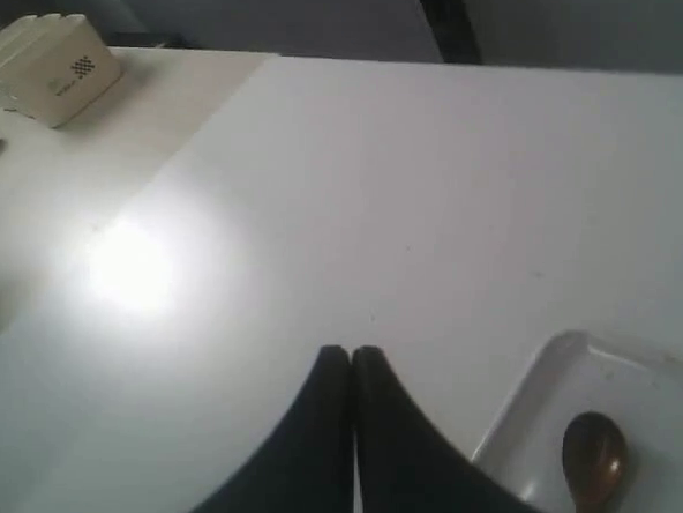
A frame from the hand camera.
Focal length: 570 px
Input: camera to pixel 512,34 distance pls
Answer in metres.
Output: 1.065 metres
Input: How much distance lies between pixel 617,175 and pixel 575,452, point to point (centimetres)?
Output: 27.7 centimetres
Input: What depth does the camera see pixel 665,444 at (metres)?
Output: 0.380 metres
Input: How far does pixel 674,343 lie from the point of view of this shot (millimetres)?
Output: 419 millimetres
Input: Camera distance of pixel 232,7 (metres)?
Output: 1.546 metres
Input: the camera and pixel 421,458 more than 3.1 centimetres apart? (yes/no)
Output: yes
